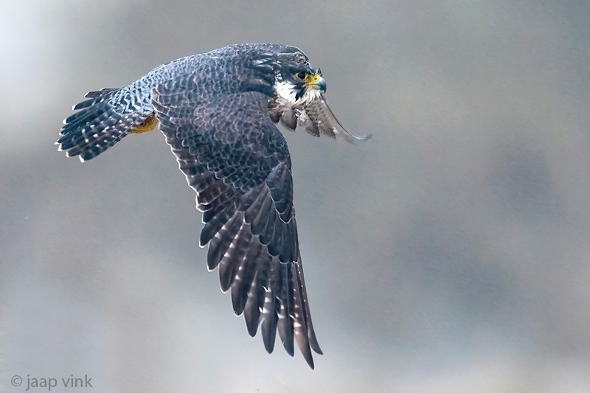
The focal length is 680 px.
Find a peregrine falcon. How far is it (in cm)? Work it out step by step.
Pixel: (228, 165)
Edges: (180, 59), (313, 366)
Size in pixels = √((313 - 180)² + (366 - 59)²) = 335 px
True size ≈ 45.0 cm
Distance = focal length · true size / size in pixels = 680 · 45.0 / 335 = 91.3 cm
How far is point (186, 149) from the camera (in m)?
0.905
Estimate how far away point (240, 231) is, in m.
0.898
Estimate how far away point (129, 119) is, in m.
0.971
